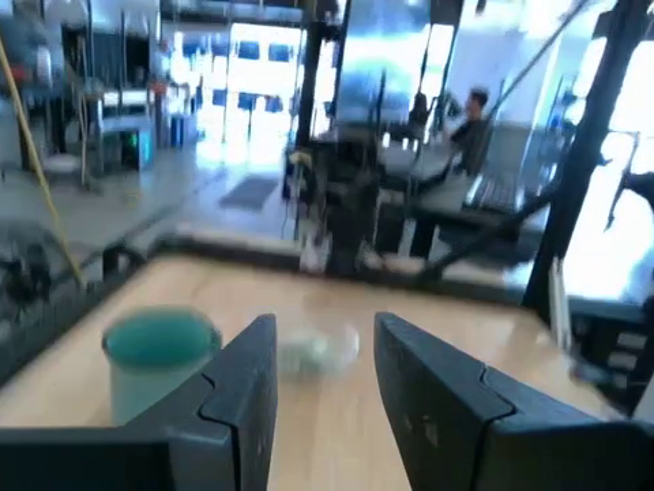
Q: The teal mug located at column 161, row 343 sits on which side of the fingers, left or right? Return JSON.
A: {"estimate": "left"}
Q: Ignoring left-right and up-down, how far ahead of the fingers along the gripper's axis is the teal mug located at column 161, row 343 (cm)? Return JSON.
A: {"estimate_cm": 33.2}
